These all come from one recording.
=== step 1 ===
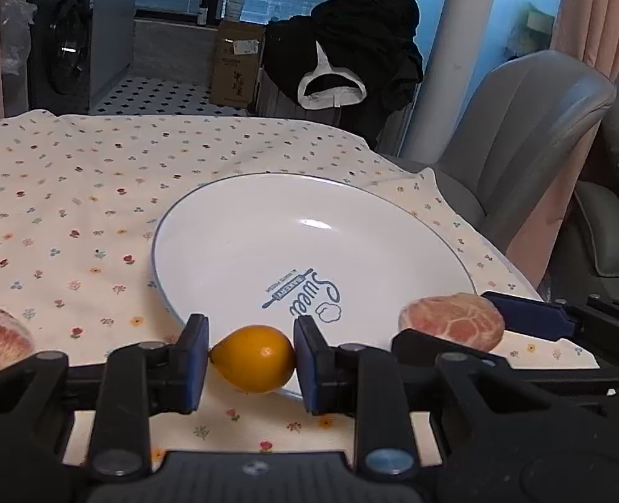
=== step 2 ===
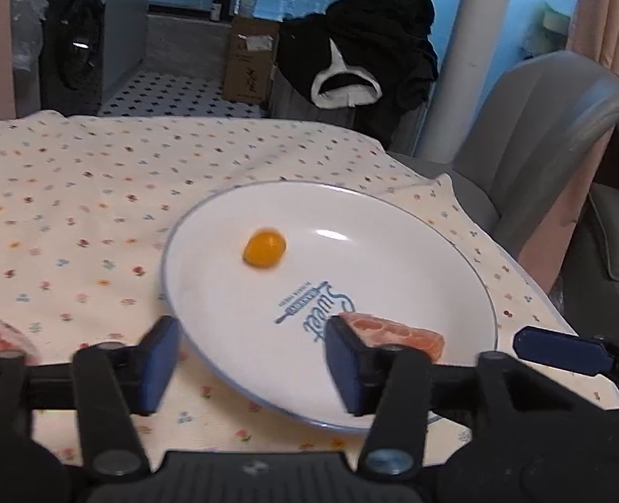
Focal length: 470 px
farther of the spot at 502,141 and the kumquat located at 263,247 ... the spot at 502,141
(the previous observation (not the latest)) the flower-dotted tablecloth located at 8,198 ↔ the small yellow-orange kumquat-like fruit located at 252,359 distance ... 28.6 centimeters
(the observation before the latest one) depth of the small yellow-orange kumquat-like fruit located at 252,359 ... 13.9 centimeters
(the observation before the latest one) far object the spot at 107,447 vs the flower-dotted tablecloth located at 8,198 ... the flower-dotted tablecloth located at 8,198
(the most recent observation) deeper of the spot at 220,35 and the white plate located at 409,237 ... the spot at 220,35
